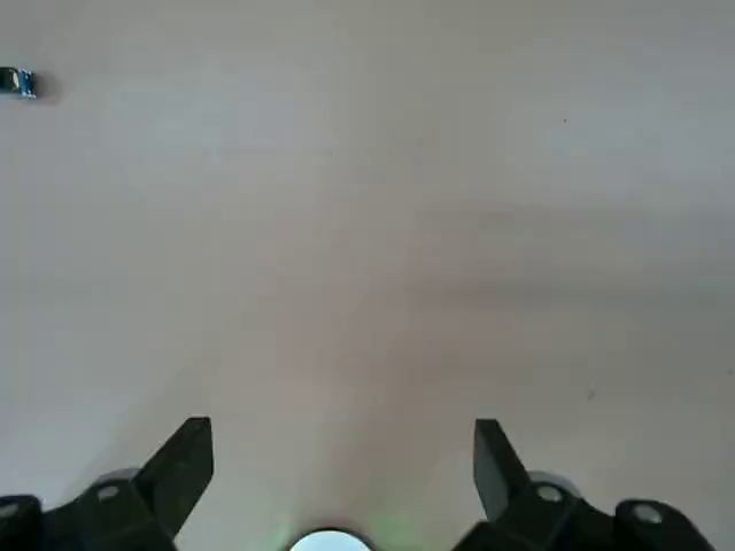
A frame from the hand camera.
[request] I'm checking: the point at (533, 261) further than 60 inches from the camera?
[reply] no
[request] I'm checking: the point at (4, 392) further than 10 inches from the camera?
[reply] yes
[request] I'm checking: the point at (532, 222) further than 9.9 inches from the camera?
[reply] yes
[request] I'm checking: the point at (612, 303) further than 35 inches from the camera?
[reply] no
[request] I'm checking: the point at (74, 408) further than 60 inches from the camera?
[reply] no
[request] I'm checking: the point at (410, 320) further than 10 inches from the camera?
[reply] yes
